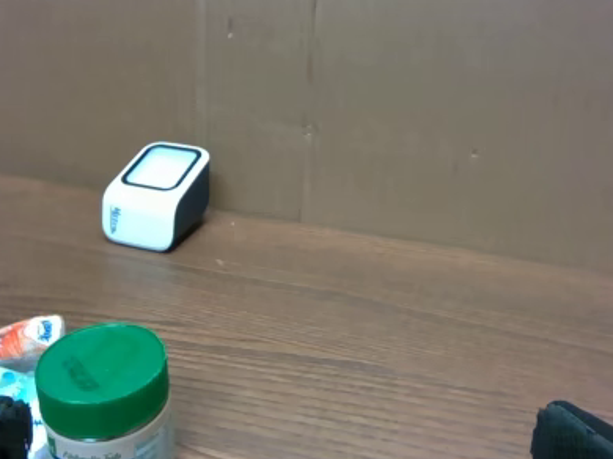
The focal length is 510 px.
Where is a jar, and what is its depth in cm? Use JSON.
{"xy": [102, 367], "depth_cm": 26.0}
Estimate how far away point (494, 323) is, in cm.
46.6
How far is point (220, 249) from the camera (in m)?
0.574
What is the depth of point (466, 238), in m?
0.601
